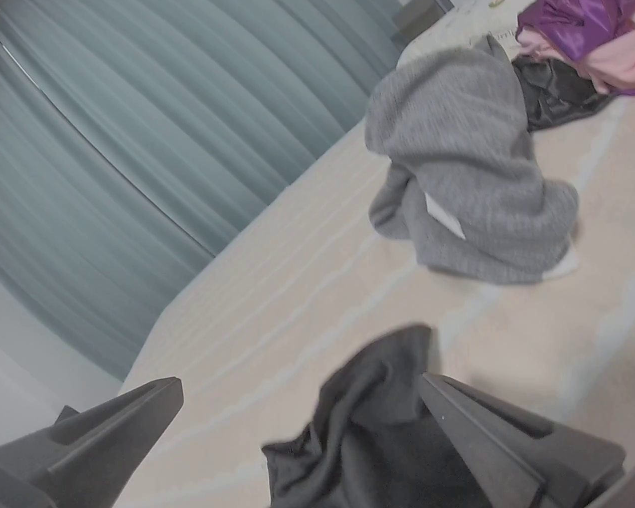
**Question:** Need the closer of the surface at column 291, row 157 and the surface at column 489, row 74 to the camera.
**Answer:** Looks like the surface at column 489, row 74.

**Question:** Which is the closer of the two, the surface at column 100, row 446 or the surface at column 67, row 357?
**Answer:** The surface at column 100, row 446 sits closer.

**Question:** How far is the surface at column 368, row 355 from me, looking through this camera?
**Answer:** 15.3 cm, roughly.

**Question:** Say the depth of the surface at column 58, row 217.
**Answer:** Close to 116.0 cm.

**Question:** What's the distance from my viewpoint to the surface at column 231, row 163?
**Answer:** 123.6 cm.

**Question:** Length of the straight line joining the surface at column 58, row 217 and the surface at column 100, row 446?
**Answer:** ~194.8 cm

